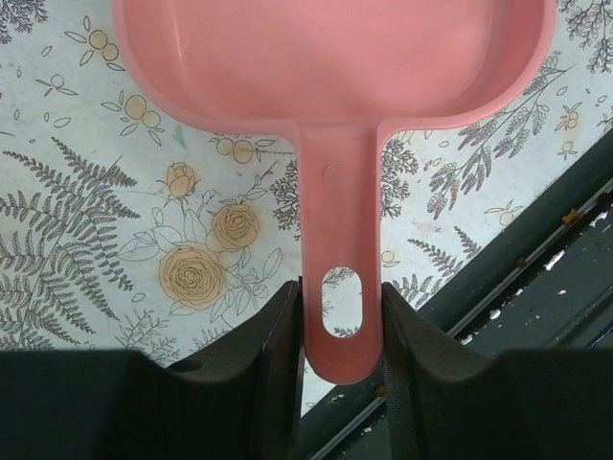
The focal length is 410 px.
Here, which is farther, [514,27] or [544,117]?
[544,117]

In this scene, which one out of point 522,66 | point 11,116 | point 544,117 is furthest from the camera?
point 11,116

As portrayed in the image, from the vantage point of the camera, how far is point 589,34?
0.671ft

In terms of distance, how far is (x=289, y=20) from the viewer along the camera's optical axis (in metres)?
0.15

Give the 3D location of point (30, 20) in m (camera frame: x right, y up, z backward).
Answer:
(-0.140, 0.107, -0.224)

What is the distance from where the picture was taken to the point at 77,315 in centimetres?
26.2

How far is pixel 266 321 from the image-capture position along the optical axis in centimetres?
10.2

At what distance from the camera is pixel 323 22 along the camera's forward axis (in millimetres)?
147

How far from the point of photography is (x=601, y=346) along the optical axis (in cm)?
24.2

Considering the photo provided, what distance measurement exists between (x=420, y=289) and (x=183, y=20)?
0.600ft

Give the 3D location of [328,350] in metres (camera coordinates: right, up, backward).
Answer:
(0.007, -0.040, -0.137)

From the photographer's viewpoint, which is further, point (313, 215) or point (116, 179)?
point (116, 179)

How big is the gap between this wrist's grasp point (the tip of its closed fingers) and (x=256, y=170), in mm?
109

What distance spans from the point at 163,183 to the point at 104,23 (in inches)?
3.35

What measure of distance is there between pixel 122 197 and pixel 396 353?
0.21m

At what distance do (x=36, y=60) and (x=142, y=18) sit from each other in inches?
4.97

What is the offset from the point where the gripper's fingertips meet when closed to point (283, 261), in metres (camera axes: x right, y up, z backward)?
(-0.026, 0.002, -0.097)

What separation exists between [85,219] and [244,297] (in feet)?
0.33

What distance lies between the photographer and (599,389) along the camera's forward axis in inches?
1.18

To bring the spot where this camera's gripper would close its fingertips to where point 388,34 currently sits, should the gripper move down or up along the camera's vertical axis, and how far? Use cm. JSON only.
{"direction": "up", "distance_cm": 9.1}

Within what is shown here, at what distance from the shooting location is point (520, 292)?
9.42 inches

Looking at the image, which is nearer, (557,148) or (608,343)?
(557,148)

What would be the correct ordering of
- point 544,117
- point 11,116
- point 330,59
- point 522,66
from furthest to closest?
point 11,116 > point 544,117 > point 330,59 > point 522,66

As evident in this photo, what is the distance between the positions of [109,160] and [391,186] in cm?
15.7

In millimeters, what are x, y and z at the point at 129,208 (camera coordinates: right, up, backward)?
(-99, 12, -244)

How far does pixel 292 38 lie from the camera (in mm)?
149

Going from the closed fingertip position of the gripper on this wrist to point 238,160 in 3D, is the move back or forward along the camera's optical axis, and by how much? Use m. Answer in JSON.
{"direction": "forward", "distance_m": 0.085}
